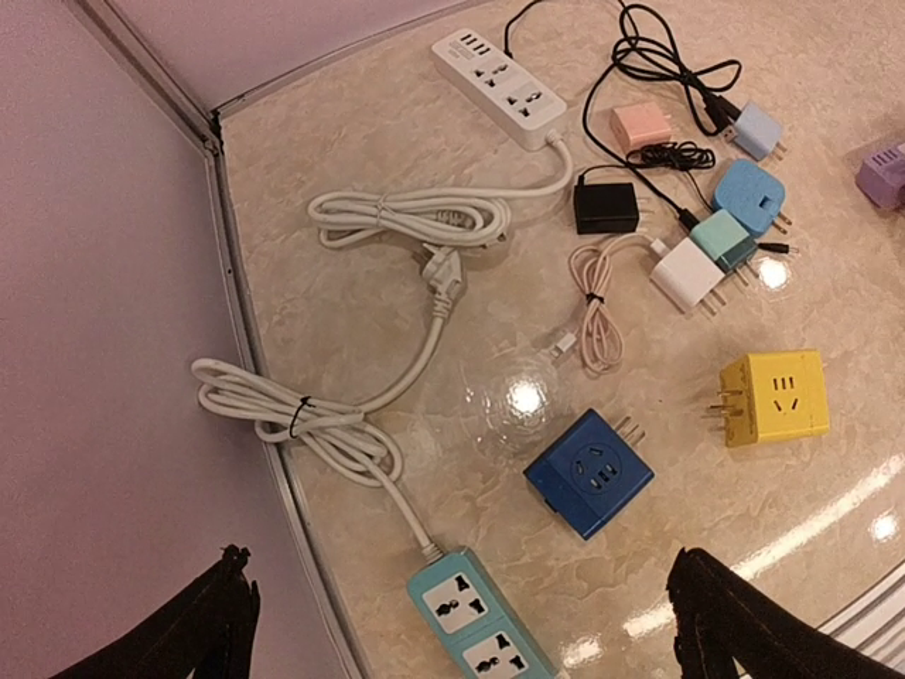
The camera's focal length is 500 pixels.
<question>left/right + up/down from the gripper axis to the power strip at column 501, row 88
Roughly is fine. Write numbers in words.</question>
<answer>Four centimetres right, eleven centimetres up.</answer>
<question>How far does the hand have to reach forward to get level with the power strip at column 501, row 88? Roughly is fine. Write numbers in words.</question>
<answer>Forty-one centimetres.</answer>
